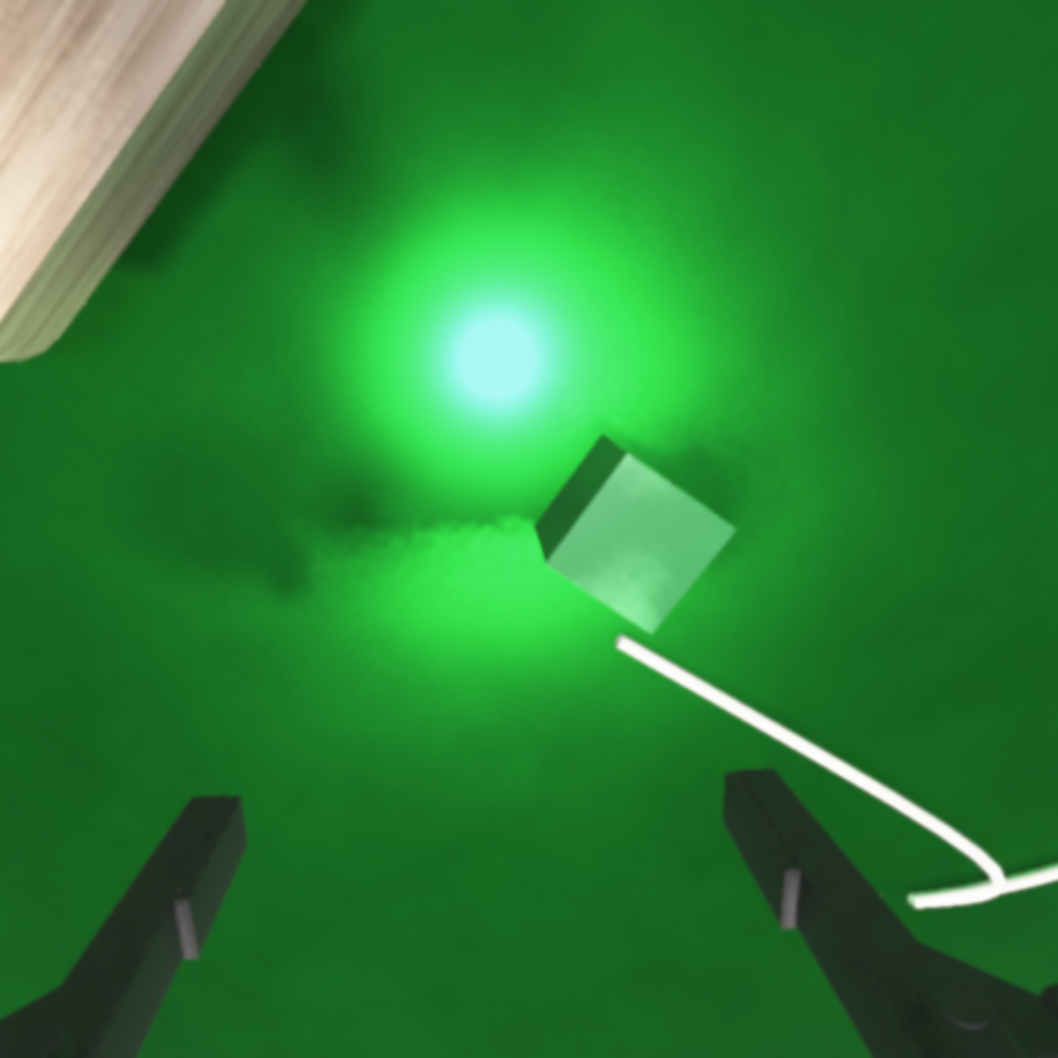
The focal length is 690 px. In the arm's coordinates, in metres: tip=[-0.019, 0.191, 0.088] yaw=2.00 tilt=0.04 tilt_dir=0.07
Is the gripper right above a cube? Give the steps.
Cube: at (629, 534)
Where the gripper would land: (479, 614)
Offset right in the picture: about 0.034 m
Offset up in the picture: about 0.032 m
Picture right, in the arm's axes = (cos(yaw), sin(yaw)) = (cos(2.00), sin(2.00)) = (-0.416, 0.909)
Picture up, in the arm's axes = (-sin(yaw), cos(yaw)) = (-0.909, -0.416)
Move = offset right * picture right + offset up * picture up = 0.034 * (-0.416, 0.909) + 0.032 * (-0.909, -0.416) = (-0.043, 0.018) m
Target = tip + move = (-0.019, 0.191) + (-0.043, 0.018) = (-0.062, 0.209) m
Distance to move = sqrt((-0.043)^2 + 0.018^2) = 0.047 m
Lined up (within 0.02 m)? 0.047 >= 0.02, so no
